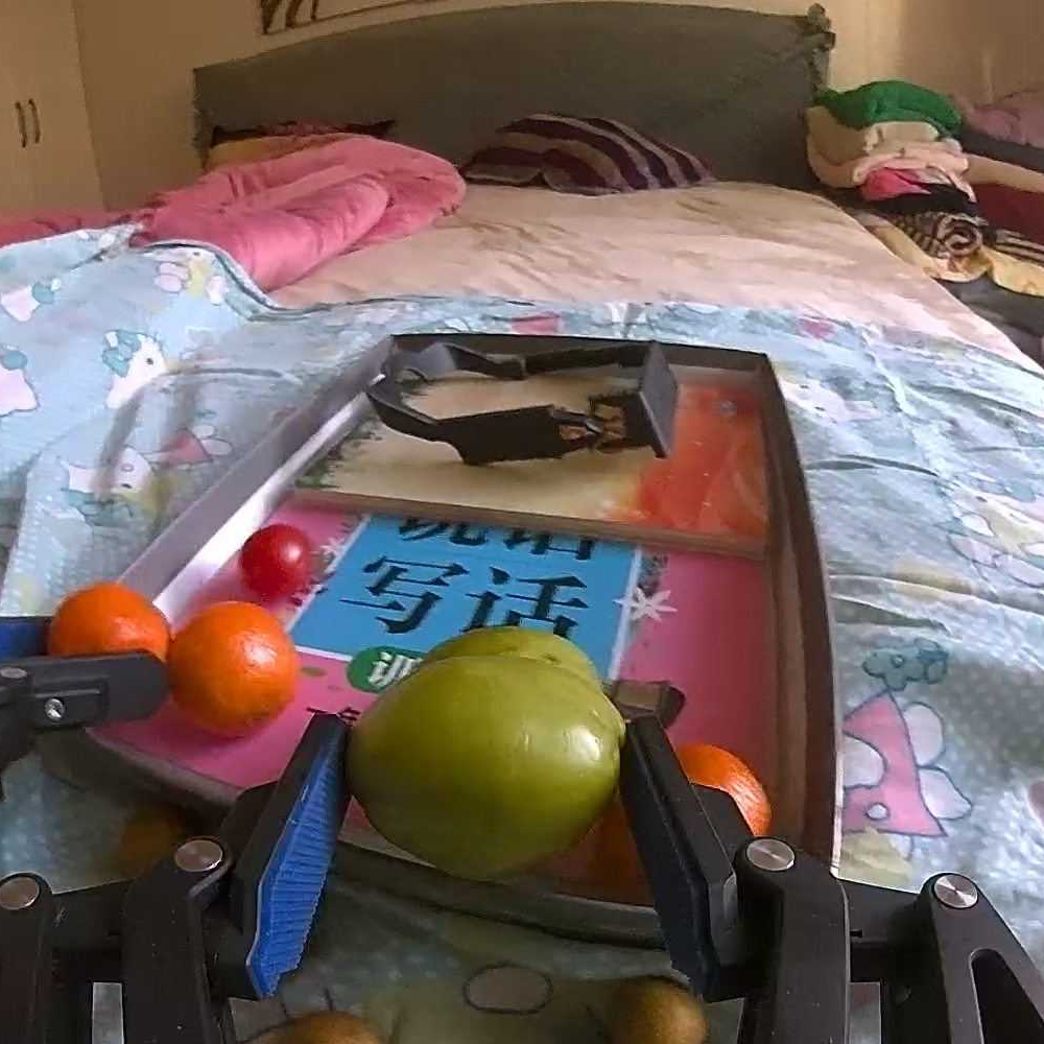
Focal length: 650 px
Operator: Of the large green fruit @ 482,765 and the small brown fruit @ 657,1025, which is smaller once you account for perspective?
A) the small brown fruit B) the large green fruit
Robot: A
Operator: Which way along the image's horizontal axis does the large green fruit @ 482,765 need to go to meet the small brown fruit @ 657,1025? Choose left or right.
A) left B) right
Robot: B
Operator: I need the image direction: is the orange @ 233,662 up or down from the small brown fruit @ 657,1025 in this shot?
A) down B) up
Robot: B
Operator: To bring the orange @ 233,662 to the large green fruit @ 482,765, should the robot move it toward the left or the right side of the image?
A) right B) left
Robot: A
